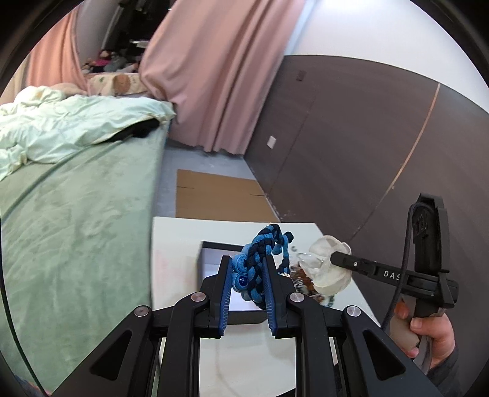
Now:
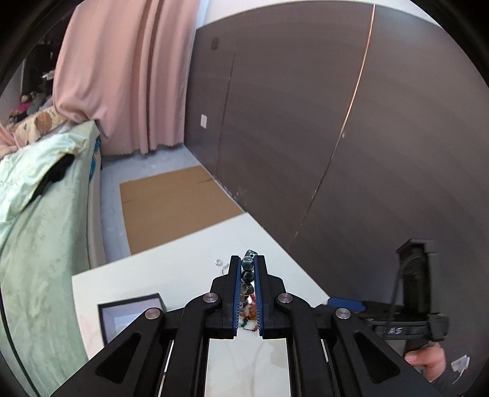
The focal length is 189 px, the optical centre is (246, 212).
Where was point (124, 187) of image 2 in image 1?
[182, 173]
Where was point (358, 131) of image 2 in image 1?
[404, 187]
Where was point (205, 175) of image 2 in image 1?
[258, 190]
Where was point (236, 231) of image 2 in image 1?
[305, 233]
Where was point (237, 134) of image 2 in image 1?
[301, 162]
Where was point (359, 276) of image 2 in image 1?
[374, 310]
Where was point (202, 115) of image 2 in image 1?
[271, 136]
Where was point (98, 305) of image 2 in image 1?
[201, 243]
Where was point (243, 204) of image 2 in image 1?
hidden
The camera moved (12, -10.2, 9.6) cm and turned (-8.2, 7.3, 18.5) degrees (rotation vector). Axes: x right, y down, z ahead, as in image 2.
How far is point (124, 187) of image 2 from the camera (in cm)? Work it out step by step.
In image 1: (182, 173)
Lens distortion: too large to triangulate
Depth ≈ 113.0 cm
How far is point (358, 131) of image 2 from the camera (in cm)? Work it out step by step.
In image 1: (404, 187)
Lens distortion: too large to triangulate
Depth ≈ 48.1 cm
